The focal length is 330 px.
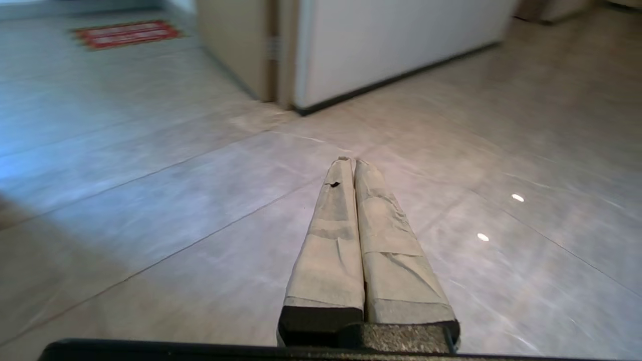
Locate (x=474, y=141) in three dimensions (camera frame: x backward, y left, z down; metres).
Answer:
(-1.527, -0.723, -0.211)

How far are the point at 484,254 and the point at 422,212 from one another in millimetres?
237

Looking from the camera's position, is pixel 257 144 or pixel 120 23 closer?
pixel 257 144

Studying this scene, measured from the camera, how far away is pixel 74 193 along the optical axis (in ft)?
3.395

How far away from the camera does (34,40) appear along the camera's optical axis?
1.791 meters

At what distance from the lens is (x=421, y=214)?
1142 millimetres

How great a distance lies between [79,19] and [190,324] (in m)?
2.277

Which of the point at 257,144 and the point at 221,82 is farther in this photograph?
the point at 221,82

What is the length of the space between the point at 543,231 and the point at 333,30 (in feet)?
3.626

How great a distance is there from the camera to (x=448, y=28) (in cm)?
196.0

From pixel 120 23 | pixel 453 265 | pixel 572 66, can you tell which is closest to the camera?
pixel 453 265

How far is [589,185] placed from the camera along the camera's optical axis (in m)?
1.374

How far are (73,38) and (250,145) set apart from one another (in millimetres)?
1438

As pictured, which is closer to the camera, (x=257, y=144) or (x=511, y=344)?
(x=511, y=344)

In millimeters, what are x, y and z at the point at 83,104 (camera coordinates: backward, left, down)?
(-1395, 1020, -353)

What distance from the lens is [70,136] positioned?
4.041 ft

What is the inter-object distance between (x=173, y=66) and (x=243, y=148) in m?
0.827

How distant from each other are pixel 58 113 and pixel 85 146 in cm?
27.9

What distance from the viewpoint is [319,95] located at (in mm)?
1515

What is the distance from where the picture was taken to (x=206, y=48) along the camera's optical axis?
196.3 centimetres

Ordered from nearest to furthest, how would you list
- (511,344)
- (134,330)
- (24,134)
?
(134,330)
(511,344)
(24,134)

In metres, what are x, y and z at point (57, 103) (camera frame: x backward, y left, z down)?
(-1.381, 1.116, -0.356)

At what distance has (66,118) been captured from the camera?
131.2 cm
